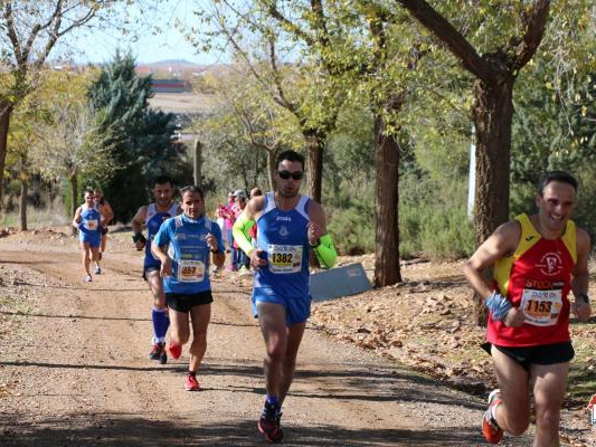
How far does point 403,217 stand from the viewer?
2624 cm

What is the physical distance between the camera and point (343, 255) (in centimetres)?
2744

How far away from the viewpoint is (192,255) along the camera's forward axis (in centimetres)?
978

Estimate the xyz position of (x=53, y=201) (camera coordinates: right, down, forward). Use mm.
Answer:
(-12073, -1075, 47811)

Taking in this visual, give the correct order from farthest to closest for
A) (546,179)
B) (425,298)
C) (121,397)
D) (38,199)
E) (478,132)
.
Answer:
(38,199), (425,298), (478,132), (121,397), (546,179)

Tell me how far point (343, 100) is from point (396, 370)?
723cm

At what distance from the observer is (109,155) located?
40623 mm

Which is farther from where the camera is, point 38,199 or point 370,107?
point 38,199

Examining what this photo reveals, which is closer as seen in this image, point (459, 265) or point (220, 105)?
point (459, 265)

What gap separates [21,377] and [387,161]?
9.88m

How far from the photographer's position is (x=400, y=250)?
25184 millimetres

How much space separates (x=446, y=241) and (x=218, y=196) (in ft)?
60.7

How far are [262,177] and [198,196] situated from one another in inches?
1257

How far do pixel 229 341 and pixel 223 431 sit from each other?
5310 millimetres

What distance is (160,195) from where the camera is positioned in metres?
11.2

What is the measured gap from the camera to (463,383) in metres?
11.4

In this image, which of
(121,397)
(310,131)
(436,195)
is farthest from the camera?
(436,195)

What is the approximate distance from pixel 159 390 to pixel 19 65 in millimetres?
8619

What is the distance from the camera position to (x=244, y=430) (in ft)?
26.5

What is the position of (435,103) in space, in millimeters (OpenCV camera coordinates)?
(2316, -2024, 16280)

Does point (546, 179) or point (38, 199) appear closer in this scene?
point (546, 179)

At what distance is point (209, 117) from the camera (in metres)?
44.4

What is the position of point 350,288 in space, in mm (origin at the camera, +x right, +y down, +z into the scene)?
(1031, 1283, 18977)
